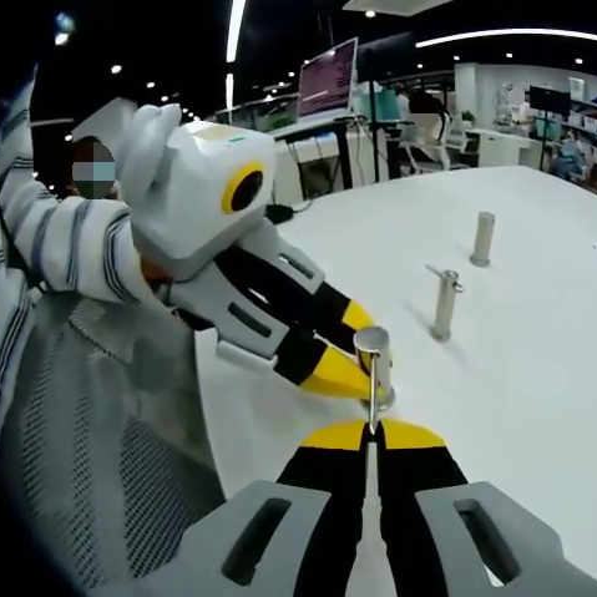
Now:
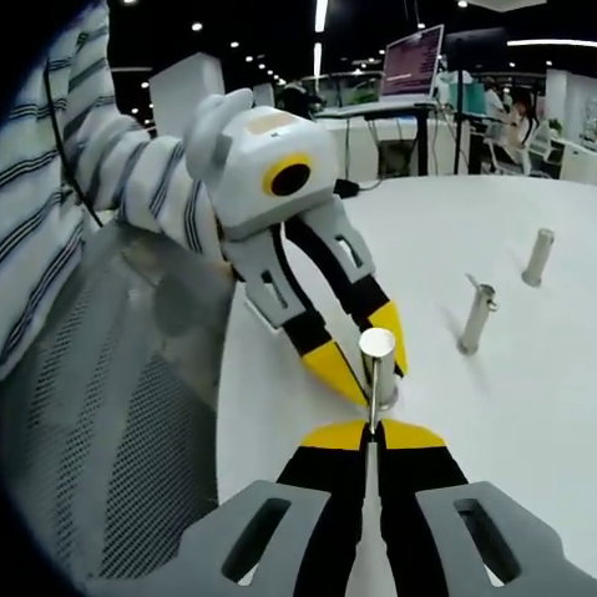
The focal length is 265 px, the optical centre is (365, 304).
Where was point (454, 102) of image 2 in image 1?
[367, 113]
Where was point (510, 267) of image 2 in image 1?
[456, 254]
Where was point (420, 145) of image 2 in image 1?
[343, 159]
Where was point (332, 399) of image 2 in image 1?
[327, 417]
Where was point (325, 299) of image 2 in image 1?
hidden
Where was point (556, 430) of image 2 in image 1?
[547, 385]
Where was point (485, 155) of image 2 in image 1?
[402, 158]
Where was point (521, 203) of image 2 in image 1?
[452, 195]
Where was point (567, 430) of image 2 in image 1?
[557, 382]
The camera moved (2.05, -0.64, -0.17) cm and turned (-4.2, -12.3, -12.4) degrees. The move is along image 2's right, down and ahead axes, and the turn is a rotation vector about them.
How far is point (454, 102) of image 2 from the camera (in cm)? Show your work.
Same point in image 1: (367, 113)
Lens distortion: too large to triangulate
Depth ~ 140.5 cm
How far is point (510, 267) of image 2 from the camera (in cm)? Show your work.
Same point in image 1: (456, 254)
Lens distortion: too large to triangulate
Depth ~ 28.3 cm
